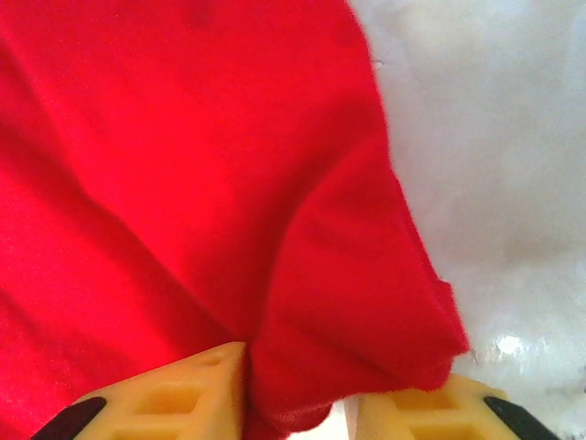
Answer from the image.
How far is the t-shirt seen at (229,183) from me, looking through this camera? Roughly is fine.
Measured from the camera, the t-shirt seen at (229,183) is 92 mm away.

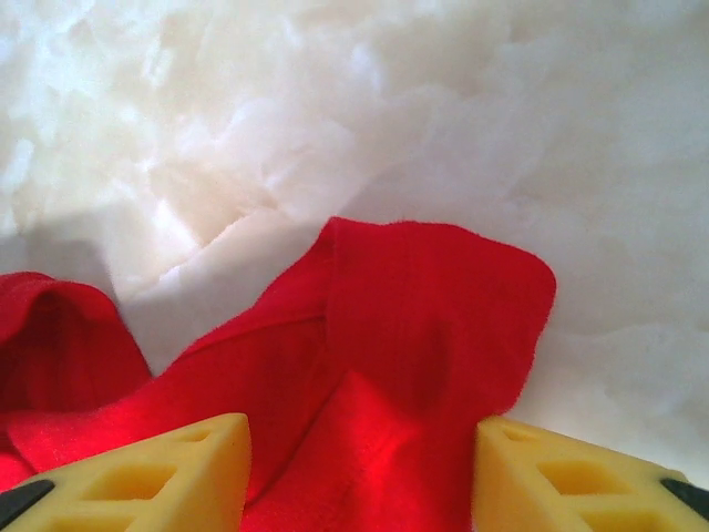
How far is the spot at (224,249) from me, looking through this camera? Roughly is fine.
Measured from the camera, the spot at (224,249) is 148 mm away.

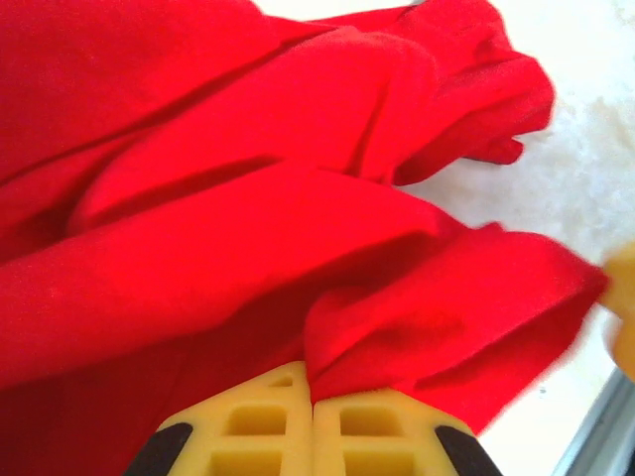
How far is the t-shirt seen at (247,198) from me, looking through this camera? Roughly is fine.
Measured from the camera, the t-shirt seen at (247,198) is 97 mm away.

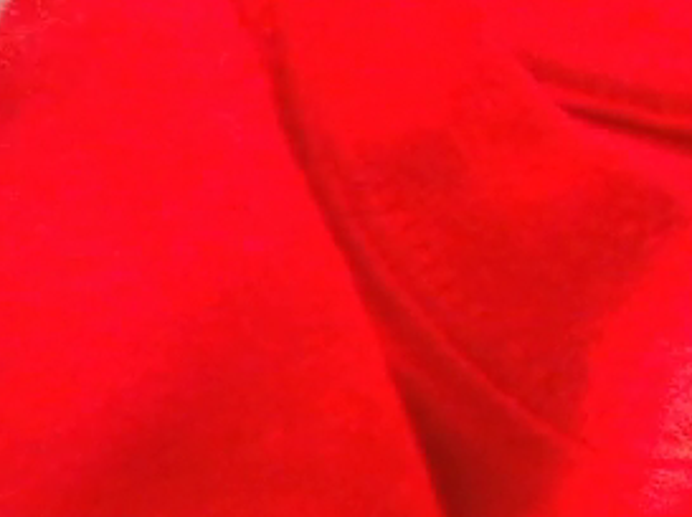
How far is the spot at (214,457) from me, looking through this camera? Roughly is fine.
Measured from the camera, the spot at (214,457) is 71 mm away.

